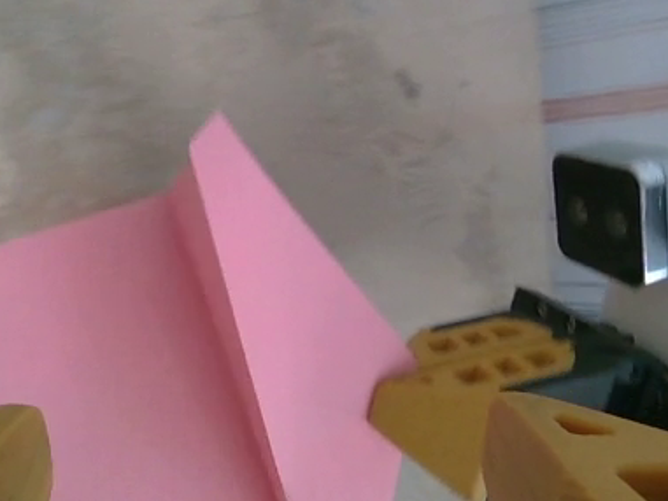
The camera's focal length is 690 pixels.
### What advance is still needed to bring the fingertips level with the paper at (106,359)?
Around 112 mm to go.

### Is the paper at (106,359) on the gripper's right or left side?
From what I can see, left.

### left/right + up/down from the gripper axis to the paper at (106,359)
You'd move 52 mm to the left and 85 mm down.

